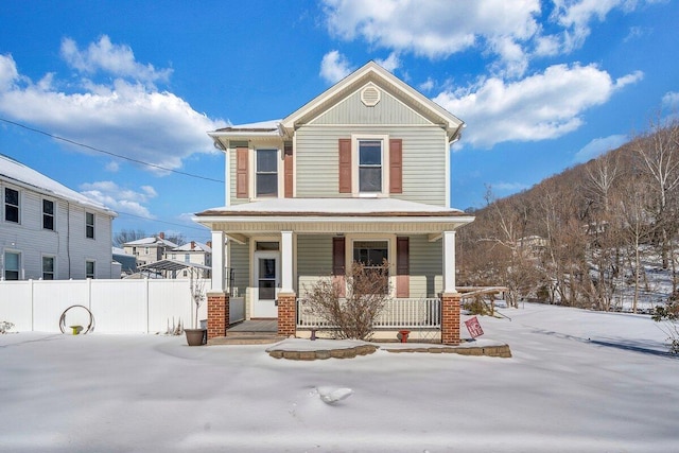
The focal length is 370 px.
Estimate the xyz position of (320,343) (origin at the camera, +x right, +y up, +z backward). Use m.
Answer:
(-0.40, -2.50, -8.05)

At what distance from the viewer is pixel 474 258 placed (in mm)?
27734

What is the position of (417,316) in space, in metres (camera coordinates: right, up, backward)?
(2.04, -2.36, -9.81)

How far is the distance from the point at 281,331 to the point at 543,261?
21558mm

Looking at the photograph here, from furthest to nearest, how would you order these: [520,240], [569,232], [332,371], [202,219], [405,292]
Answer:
[520,240] → [569,232] → [405,292] → [202,219] → [332,371]

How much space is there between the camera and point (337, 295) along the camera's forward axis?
912cm

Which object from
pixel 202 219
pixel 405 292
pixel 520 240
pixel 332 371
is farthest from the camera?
pixel 520 240

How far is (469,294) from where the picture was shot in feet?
62.4

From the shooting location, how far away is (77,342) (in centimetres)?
988

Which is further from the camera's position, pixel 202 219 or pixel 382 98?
pixel 382 98

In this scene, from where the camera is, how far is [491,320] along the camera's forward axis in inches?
681

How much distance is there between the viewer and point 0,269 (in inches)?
556

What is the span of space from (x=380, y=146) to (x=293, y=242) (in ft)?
13.6

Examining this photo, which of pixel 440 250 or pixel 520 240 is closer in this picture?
pixel 440 250

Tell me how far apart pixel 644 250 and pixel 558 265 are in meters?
4.38

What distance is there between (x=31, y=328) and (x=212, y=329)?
685cm

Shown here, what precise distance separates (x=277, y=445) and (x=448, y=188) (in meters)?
9.19

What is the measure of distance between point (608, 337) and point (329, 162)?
1064 cm

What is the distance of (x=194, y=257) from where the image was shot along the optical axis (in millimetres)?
46719

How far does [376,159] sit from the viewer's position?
11633 millimetres

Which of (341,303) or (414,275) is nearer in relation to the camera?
(341,303)

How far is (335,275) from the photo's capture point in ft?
36.7

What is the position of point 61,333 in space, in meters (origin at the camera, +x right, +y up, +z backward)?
(-8.48, -3.26, -11.42)
